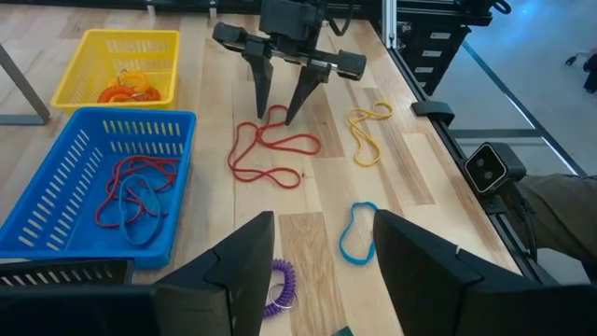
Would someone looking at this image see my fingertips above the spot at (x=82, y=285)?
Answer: yes
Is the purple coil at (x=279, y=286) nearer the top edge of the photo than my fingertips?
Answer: no
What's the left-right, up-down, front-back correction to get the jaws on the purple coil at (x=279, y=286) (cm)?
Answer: 2.9 to the left, 12.7 down, 11.4 forward
